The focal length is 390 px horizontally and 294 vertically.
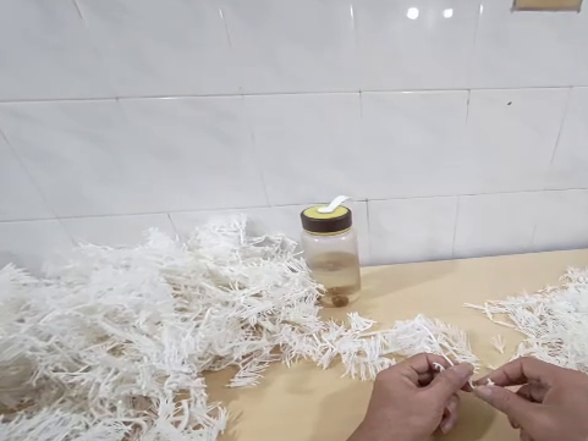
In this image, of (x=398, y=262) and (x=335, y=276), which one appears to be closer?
(x=335, y=276)

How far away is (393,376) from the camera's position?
327 millimetres

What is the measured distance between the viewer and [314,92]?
0.533 m

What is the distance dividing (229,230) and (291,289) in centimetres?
18.0

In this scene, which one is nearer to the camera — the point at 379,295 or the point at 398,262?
the point at 379,295

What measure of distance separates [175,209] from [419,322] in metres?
0.432

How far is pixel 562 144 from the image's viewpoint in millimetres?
545

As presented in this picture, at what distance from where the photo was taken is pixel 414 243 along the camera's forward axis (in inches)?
25.24

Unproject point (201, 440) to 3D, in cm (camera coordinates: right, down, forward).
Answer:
(-8.3, 26.5, 34.8)

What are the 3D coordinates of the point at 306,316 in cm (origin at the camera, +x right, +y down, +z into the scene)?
(1.6, 16.1, 48.3)

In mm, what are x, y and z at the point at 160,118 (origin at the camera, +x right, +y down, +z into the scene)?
(-161, -167, 566)

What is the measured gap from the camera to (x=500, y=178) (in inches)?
23.02

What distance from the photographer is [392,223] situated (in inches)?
24.70

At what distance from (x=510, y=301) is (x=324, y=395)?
0.303 meters

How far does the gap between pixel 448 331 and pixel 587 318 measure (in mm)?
171

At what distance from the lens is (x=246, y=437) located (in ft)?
1.188

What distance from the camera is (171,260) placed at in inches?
18.87

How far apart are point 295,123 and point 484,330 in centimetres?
44.3

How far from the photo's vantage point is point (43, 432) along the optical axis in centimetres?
32.9

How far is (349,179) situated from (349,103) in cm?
13.9
